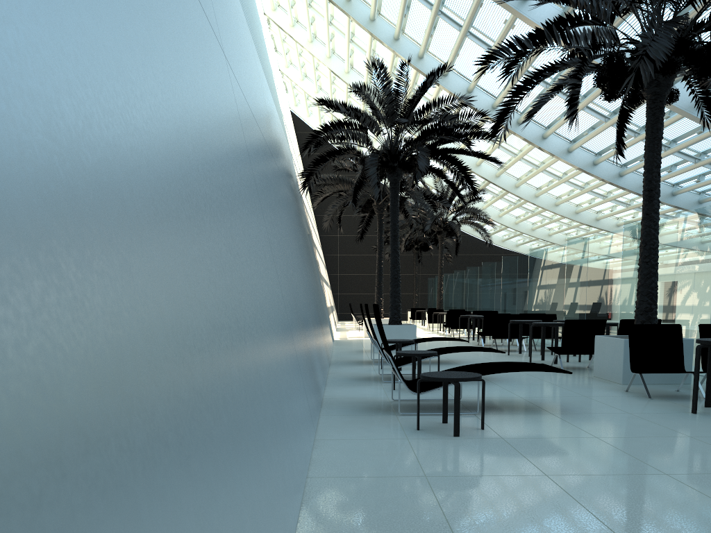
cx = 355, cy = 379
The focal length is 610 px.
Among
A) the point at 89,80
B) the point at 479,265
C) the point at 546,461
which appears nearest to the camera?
the point at 89,80

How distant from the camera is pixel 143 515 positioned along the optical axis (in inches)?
48.6

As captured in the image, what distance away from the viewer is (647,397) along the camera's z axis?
746 centimetres

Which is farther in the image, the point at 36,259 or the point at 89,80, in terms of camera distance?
the point at 89,80

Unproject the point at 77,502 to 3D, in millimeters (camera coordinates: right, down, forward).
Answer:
(-452, 200, 984)

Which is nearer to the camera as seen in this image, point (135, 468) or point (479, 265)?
point (135, 468)

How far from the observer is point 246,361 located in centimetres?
279

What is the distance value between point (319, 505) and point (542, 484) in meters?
1.47

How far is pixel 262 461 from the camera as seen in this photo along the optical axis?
2629 mm

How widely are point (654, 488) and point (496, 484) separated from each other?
97 cm

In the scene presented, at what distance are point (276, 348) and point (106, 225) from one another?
8.64 ft

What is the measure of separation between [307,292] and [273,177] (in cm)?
234

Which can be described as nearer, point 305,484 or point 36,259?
point 36,259

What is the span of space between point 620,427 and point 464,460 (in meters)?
2.05

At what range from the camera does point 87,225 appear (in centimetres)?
128

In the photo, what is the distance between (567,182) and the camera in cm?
2317

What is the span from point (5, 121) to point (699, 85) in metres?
11.6

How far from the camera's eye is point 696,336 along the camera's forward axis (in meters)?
9.72

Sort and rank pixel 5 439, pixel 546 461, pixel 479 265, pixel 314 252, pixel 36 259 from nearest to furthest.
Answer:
pixel 5 439, pixel 36 259, pixel 546 461, pixel 314 252, pixel 479 265

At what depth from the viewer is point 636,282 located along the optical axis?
36.9 ft

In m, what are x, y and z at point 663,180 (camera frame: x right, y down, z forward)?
(9.76, -6.29, 19.18)

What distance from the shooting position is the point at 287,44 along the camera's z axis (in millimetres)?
28066

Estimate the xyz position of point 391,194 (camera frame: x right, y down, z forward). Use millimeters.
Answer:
(846, -4364, 14318)
